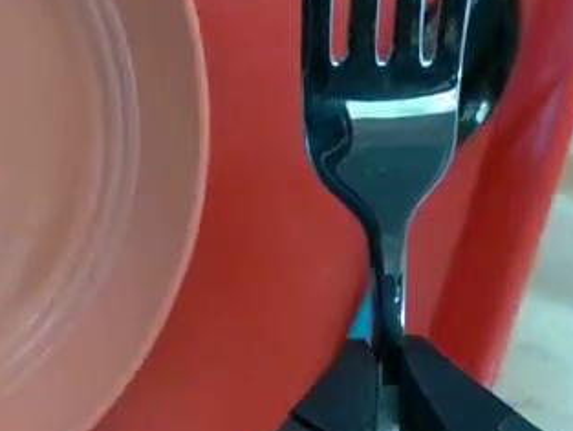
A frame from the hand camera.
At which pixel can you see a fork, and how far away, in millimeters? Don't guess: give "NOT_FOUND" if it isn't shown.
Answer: x=392, y=147, 102 millimeters
